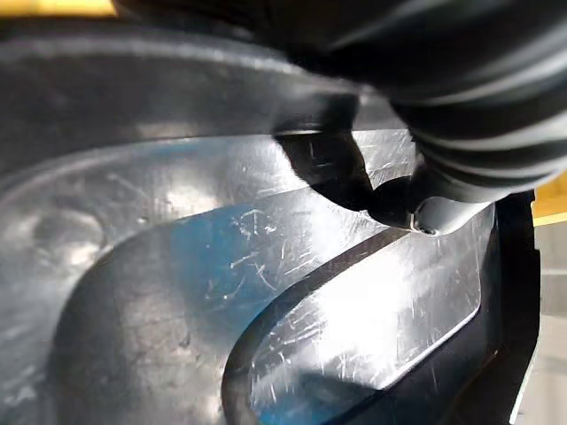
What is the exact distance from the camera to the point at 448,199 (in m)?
0.07

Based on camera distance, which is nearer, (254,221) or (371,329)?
(254,221)

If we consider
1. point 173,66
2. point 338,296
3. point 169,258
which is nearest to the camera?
point 173,66

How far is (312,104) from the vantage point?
0.07 metres

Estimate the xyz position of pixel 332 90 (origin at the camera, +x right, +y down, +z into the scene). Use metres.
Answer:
(0.010, -0.031, 0.064)

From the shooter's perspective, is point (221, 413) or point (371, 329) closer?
point (221, 413)

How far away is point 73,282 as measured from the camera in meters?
0.06

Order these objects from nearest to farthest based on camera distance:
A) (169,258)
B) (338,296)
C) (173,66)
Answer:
(173,66) → (169,258) → (338,296)

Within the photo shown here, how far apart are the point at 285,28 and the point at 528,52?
3.5cm

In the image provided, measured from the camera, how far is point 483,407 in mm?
132

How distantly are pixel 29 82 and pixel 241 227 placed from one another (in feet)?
0.16

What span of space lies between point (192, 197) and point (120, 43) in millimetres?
36

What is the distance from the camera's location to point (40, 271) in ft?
0.18

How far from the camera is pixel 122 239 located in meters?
0.06

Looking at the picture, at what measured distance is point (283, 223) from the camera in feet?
0.28

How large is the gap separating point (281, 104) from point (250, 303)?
0.180ft

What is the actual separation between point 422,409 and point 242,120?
15.1 centimetres

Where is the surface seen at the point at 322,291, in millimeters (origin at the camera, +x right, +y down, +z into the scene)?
(11, 25, 94)

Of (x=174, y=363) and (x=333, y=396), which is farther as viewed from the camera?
(x=333, y=396)

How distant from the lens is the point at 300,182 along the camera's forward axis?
0.284 feet

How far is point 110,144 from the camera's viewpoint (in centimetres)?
5.8

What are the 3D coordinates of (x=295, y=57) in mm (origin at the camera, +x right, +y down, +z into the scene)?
(1, -31, 51)
